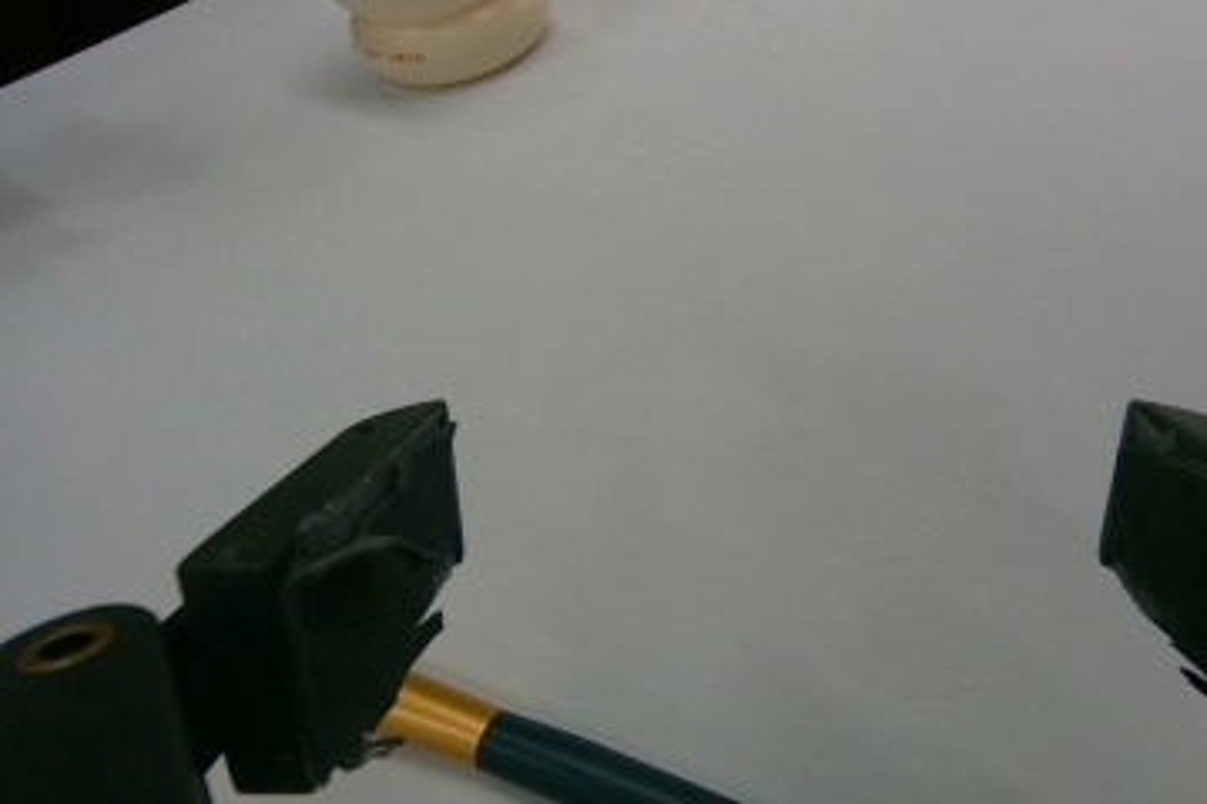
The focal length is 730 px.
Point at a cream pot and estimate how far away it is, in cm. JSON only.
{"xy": [447, 38], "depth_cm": 34.5}
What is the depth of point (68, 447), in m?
0.240
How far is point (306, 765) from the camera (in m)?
0.064
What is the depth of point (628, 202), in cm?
28.3
